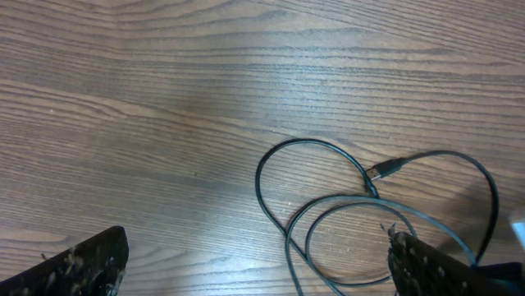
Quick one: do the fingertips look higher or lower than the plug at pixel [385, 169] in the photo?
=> Lower
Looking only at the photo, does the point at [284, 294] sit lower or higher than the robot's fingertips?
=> Lower
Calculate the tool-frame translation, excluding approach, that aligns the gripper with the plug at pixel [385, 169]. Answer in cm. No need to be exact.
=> Right 14 cm, down 8 cm
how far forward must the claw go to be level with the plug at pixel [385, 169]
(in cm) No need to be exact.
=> 19 cm
